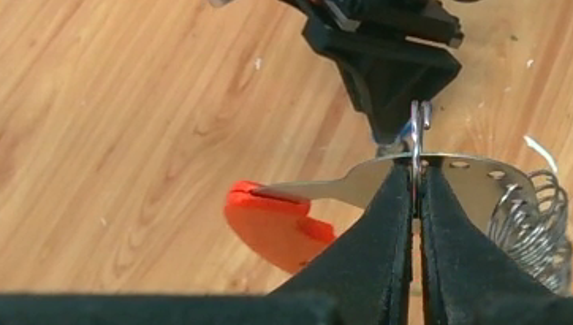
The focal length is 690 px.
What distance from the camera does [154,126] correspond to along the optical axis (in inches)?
22.64

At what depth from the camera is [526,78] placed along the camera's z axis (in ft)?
1.48

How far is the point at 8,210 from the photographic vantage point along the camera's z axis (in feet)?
1.96

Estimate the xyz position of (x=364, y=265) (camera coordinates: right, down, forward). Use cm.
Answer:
(1.0, 1.3, 9.0)

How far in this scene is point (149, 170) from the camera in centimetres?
55.5

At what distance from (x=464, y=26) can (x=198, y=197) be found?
0.763ft

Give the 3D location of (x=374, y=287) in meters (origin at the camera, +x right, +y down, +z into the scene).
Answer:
(0.011, 0.015, 0.082)

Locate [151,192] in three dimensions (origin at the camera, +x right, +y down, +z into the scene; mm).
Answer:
(-97, 21, 543)

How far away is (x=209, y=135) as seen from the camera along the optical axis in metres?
0.55

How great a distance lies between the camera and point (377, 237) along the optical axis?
0.10m

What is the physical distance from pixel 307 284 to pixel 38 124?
23.14 inches

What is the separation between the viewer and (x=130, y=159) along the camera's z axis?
1.868 feet

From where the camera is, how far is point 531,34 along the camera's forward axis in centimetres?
46.6

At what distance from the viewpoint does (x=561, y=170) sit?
411 mm

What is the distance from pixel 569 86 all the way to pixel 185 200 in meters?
0.29

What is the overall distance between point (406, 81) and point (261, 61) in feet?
0.60
